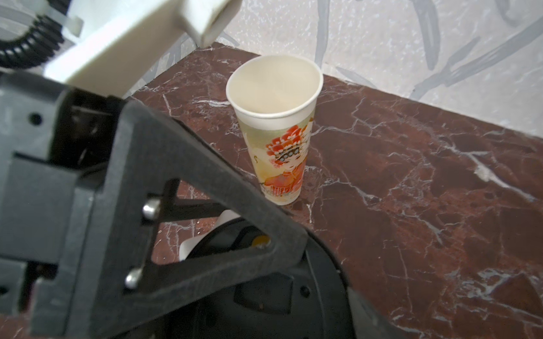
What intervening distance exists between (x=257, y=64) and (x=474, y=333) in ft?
1.084

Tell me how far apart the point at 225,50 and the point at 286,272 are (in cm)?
62.8

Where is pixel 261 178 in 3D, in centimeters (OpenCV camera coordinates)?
(-1.4, 1.1, 27.4)

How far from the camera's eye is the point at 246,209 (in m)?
0.079

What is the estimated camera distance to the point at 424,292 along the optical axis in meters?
0.250

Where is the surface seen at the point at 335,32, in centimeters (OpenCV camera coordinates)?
(12.5, -25.3, 45.1)

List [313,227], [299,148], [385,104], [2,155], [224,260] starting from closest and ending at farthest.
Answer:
[2,155] < [224,260] < [299,148] < [313,227] < [385,104]

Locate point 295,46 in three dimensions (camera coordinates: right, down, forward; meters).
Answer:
(0.052, -0.266, 0.521)

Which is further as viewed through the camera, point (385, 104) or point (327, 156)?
point (385, 104)

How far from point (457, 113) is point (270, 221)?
0.451 meters

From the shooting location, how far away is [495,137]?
0.359m

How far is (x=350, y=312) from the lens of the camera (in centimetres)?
8.7

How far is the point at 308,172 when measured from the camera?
13.81 inches

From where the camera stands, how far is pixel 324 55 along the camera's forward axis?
495 millimetres

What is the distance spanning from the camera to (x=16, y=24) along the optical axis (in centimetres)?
37.2

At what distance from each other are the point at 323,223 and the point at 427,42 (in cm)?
32.9

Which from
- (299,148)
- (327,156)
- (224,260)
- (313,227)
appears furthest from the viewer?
(327,156)

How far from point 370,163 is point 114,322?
35.4cm

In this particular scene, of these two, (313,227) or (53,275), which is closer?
(53,275)

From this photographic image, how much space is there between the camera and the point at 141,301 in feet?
0.210

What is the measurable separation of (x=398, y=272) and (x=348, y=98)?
29.8cm

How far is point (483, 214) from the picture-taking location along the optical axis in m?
0.294

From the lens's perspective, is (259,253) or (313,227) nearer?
(259,253)
